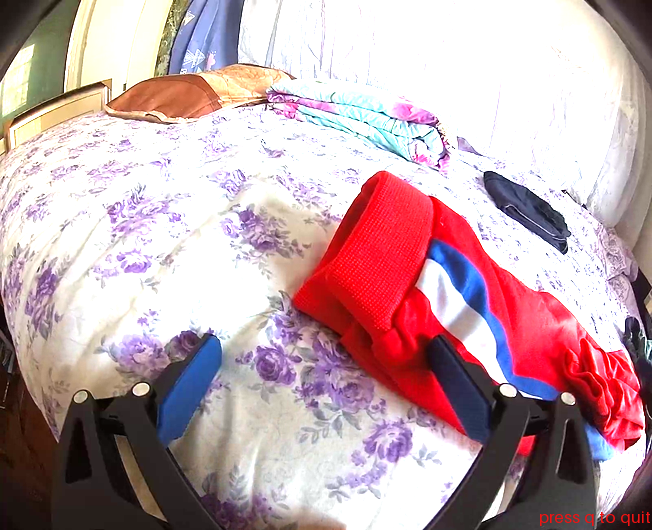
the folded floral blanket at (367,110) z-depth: 43.0 centimeters
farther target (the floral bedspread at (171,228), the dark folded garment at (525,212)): The dark folded garment
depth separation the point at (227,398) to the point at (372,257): 2.3 centimeters
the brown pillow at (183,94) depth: 35.6 centimeters
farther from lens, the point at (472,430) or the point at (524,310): The point at (524,310)
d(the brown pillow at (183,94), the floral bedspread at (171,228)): 43.4 centimeters
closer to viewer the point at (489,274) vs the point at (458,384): The point at (458,384)
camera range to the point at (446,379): 8.6 centimeters
